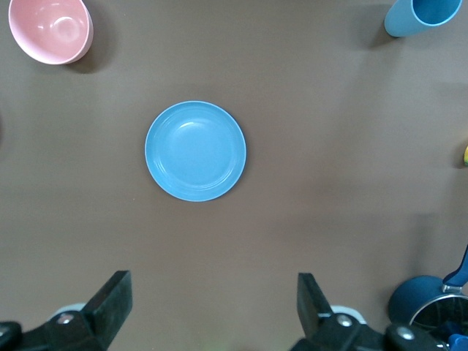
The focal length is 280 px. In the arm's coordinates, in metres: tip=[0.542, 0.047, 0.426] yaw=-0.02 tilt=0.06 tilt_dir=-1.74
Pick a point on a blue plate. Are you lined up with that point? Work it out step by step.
Blue plate: at (195, 151)
Spot straight below the gripper: (230, 171)
Offset right in the image ~ -0.070 m
Offset up in the image ~ 0.040 m
Image right, in the arm's axes = (cos(yaw), sin(yaw)) = (cos(-0.02), sin(-0.02)) = (1.000, -0.020)
Image up, in the arm's axes = (-sin(yaw), cos(yaw)) = (0.020, 1.000)
Move = offset right * image right + offset up * image up = -0.070 * (1.000, -0.020) + 0.040 * (0.020, 1.000) = (-0.069, 0.041) m
Goal = tip + move = (0.542, 0.047) + (-0.069, 0.041) = (0.473, 0.088) m
Distance to move = sqrt((-0.069)**2 + 0.041**2) = 0.080 m
Lined up (within 0.02 m)? 0.080 >= 0.02, so no
